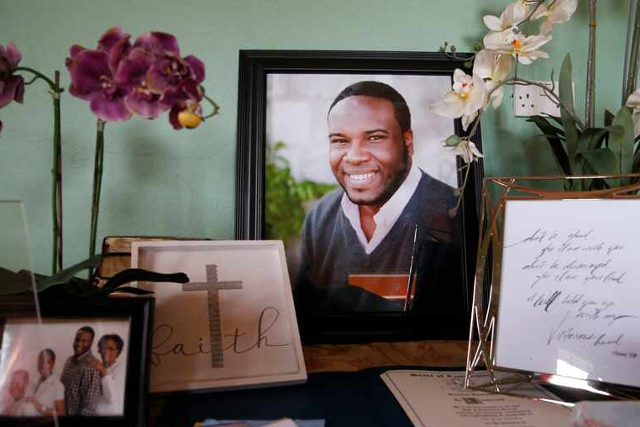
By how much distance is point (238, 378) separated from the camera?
0.71m

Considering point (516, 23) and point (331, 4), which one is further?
point (331, 4)

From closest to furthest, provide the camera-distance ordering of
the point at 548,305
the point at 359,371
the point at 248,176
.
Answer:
1. the point at 548,305
2. the point at 359,371
3. the point at 248,176

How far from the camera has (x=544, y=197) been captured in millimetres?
724

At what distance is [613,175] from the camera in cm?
72

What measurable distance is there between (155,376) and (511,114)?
91 centimetres

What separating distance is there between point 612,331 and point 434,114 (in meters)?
0.56

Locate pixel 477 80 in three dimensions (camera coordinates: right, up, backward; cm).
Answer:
(27, 23, -79)

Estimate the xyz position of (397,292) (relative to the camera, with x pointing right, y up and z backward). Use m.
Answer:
(0.16, -0.16, -0.96)

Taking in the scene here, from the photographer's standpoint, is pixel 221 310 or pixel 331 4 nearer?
pixel 221 310

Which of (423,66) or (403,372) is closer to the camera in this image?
(403,372)

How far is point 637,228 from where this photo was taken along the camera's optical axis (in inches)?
25.5

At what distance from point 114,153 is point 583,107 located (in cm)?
107

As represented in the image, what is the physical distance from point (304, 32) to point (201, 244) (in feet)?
1.80

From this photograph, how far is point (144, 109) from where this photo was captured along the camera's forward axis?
0.60 metres

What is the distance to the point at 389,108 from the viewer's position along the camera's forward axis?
101 cm

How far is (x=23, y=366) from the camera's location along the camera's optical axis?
1.63 ft

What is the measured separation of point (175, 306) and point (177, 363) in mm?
89

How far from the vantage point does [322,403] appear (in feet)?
2.21

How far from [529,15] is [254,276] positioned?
27.9 inches

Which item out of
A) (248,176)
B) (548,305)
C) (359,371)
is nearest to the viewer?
(548,305)

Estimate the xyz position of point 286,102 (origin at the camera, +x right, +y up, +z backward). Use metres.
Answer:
(-0.07, 0.24, -1.00)

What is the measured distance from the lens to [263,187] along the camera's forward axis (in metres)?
0.97
